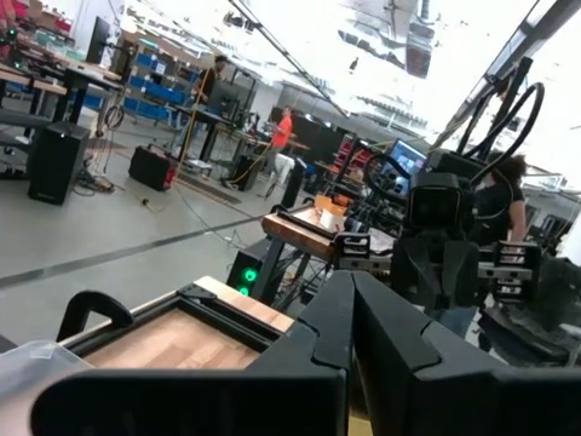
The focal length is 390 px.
The point at (259,285) is how far from the camera (centimetres)? Round it. Return JSON.
Answer:
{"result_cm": 211}
How big is the depth gap between the point at (107,208) and the point at (115,319) (centimetres)? Round it. Return JSON.
Answer:
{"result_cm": 302}
Compute the depth of the point at (26,285) in camera coordinates. Use centimetres. Round it. Return JSON.
Answer:
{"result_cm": 217}
Looking at this photo, would you say the point at (404,78) is nearer to the camera than the point at (55,145)? Return JSON.
Answer:
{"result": false}
Range to the point at (168,271) (centimetres)? Round it. Return JSON.
Answer:
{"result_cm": 291}
